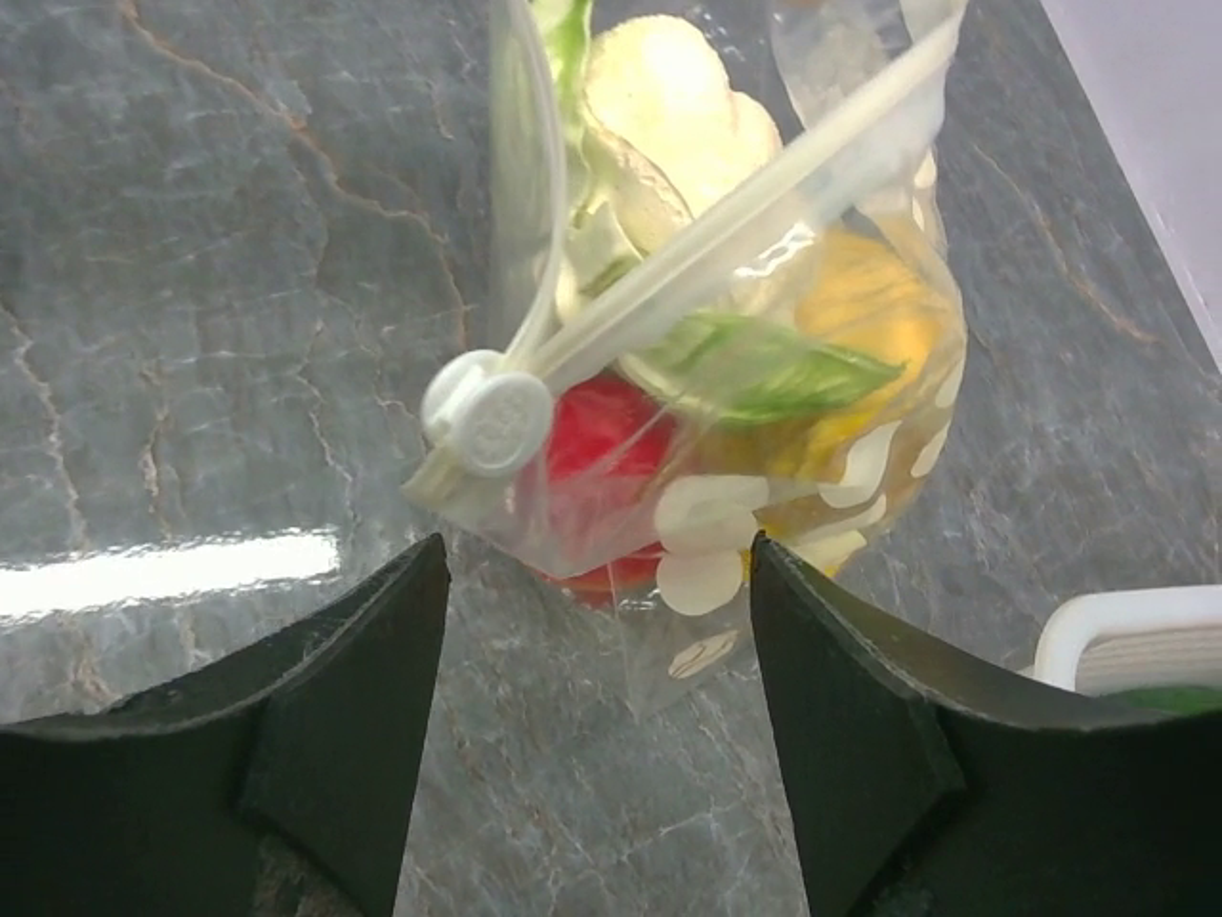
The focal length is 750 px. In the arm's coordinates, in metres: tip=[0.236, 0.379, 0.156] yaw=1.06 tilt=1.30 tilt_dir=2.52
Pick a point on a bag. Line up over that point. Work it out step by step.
Bag: at (722, 358)
Going straight down, the gripper lands at: (458, 665)
Gap right in the image ~ 0.014 m
Gap up in the image ~ 0.033 m
Image right, in the arm's axes = (cos(yaw), sin(yaw)) = (cos(1.06), sin(1.06)) = (0.489, 0.872)
Image up, in the arm's axes = (-sin(yaw), cos(yaw)) = (-0.872, 0.489)
Move = gap right * image right + gap up * image up = 0.014 * (0.489, 0.872) + 0.033 * (-0.872, 0.489) = (-0.022, 0.028) m
New position = tip + move = (0.236, 0.379) + (-0.022, 0.028) = (0.214, 0.407) m
Length of the move = sqrt((-0.022)**2 + 0.028**2) = 0.036 m
Lined up already (within 0.02 m)? 0.036 >= 0.02, so no
